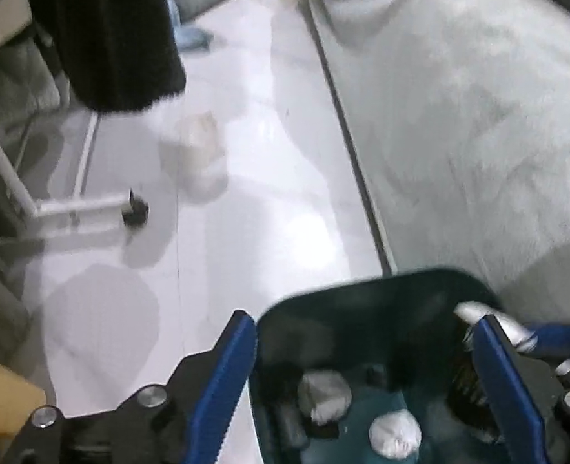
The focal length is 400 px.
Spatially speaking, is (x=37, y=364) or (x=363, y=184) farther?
(x=363, y=184)

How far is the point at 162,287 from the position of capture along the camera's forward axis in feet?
1.981

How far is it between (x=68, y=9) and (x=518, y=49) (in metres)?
0.422

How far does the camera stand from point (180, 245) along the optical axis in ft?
2.111

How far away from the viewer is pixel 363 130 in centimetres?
60.2

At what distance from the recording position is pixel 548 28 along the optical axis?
0.965 feet

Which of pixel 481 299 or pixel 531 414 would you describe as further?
pixel 481 299

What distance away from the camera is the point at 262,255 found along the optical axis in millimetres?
641

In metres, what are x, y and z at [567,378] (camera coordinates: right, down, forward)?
(0.109, 0.061, 0.120)

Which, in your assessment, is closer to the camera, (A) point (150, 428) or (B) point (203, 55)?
(A) point (150, 428)

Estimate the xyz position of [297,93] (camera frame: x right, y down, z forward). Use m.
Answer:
(0.022, -0.309, 0.854)

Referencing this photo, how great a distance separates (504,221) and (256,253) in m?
0.423

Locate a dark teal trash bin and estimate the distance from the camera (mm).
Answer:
(366, 290), 321 mm

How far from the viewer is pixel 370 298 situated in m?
0.337

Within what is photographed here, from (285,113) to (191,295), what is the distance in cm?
43.5

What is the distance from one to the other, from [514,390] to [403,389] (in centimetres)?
49.3

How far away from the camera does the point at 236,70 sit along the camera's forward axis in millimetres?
891

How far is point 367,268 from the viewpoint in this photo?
2.088 feet
